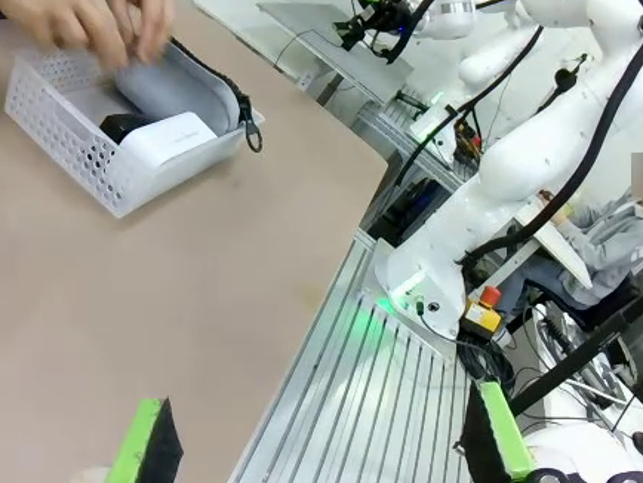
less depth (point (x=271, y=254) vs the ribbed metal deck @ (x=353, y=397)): point (x=271, y=254)
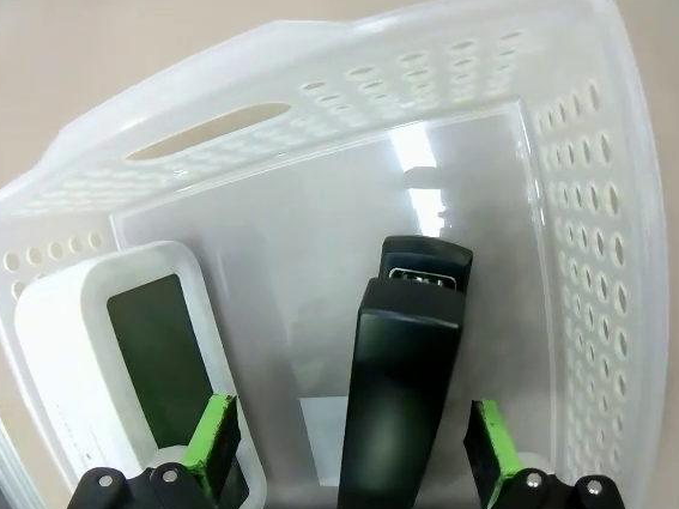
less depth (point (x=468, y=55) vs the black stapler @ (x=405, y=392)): point (x=468, y=55)
